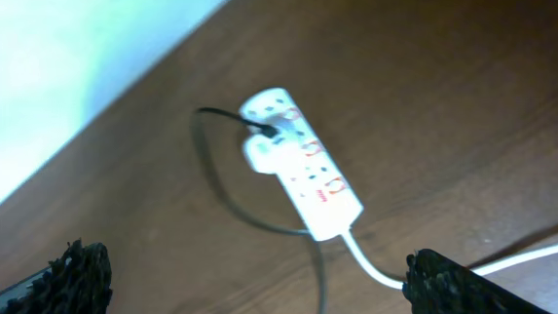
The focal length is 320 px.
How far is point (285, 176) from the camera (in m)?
0.400
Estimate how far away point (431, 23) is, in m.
0.394
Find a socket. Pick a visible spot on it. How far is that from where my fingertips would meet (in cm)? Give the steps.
Where the fingertips would meet: at (263, 262), depth: about 9.5 cm
Socket: at (289, 156), depth: about 38.9 cm
Ahead = object depth - fingertip depth = 38.9 - 9.5 = 29.4 cm
Right of the fingertips: about 3.2 cm
Down from the fingertips: about -2.2 cm
Distance = sqrt(ahead^2 + right^2 + down^2) = sqrt(29.4^2 + 3.2^2 + (-2.2)^2) = 29.7 cm
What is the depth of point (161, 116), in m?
0.529
